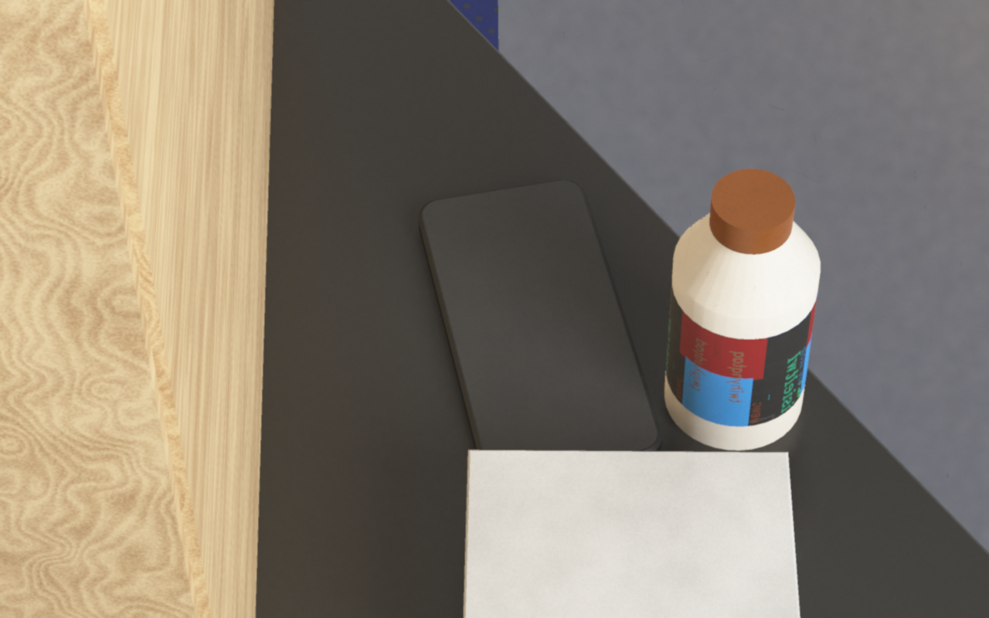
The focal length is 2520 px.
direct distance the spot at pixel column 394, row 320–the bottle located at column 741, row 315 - 16.6 centimetres
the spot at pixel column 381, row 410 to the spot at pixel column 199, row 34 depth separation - 19.6 centimetres
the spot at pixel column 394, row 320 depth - 101.5 centimetres
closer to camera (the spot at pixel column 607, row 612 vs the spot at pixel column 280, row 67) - the spot at pixel column 607, row 612
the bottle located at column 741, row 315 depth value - 91.1 centimetres
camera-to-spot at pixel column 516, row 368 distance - 98.8 centimetres
